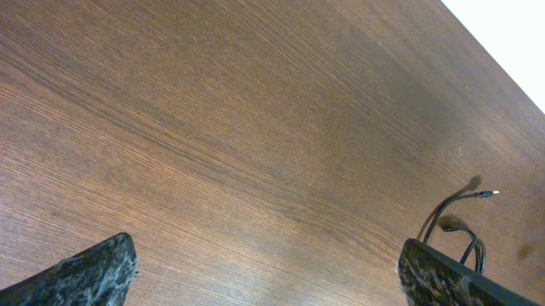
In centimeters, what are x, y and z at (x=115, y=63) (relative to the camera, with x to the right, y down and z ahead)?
(-15.4, -8.8, 26.7)

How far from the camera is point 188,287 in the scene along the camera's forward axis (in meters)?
0.294

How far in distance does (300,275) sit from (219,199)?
0.478 ft

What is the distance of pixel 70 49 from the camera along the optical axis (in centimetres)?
25.3

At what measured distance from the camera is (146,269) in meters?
0.278

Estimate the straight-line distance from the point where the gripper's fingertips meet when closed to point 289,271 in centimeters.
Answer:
27.2

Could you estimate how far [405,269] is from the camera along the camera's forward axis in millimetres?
93

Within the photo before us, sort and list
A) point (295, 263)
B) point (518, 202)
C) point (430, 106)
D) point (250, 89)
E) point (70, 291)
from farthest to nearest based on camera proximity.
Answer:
point (518, 202) → point (430, 106) → point (295, 263) → point (250, 89) → point (70, 291)

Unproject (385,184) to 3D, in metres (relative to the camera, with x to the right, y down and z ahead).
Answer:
(0.164, 0.044, 0.403)

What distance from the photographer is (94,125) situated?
0.854 feet

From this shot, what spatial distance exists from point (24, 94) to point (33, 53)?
3.8 centimetres

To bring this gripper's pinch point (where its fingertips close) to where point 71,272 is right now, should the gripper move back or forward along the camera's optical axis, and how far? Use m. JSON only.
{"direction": "back", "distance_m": 0.029}

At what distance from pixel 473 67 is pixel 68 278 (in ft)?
2.003

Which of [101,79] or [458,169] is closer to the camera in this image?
[101,79]

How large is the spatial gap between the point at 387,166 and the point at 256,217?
0.210 meters

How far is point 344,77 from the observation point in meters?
0.375

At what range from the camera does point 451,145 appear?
0.462 metres

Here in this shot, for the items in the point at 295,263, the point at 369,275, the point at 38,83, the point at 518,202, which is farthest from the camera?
the point at 518,202

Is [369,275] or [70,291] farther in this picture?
[369,275]

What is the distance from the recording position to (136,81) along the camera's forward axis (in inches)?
10.81

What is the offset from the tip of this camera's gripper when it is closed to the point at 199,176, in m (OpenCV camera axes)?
(-0.078, -0.009, 0.204)

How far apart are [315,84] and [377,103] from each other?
4.17 inches

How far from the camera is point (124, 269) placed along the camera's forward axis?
87 mm

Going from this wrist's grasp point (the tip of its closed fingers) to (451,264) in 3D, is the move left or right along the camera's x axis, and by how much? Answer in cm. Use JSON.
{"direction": "right", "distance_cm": 4.9}

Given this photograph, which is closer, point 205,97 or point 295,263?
point 205,97

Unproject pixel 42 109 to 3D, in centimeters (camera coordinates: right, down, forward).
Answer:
(-20.7, -4.0, 24.5)

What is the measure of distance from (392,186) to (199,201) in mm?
280
